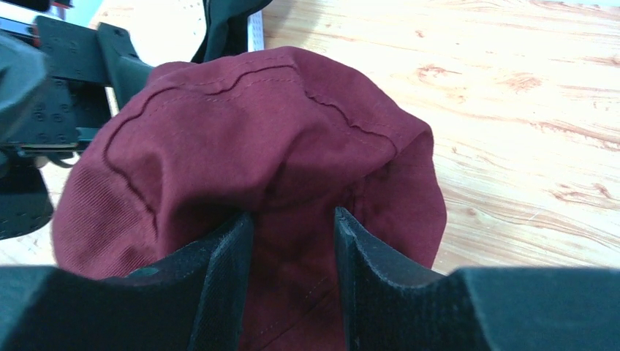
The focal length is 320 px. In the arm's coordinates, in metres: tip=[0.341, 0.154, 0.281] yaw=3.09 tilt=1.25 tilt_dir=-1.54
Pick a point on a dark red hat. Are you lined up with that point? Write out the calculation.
Dark red hat: at (263, 131)
Where the gripper would land if it went straight down: (294, 214)
Error right in the picture: about -0.004 m
Error up in the picture: about 0.027 m
Picture right, in the arm's axes = (cos(yaw), sin(yaw)) = (cos(3.09), sin(3.09)) = (-0.999, 0.052)
Picture up, in the arm's axes = (-sin(yaw), cos(yaw)) = (-0.052, -0.999)
Move = error right * picture right + error up * picture up = -0.004 * (-0.999, 0.052) + 0.027 * (-0.052, -0.999) = (0.003, -0.027) m
Target = tip + move = (0.341, 0.154) + (0.003, -0.027) = (0.344, 0.127) m
Length of the move = sqrt(0.003^2 + (-0.027)^2) = 0.027 m
Lined up (within 0.02 m)? 0.027 >= 0.02, so no
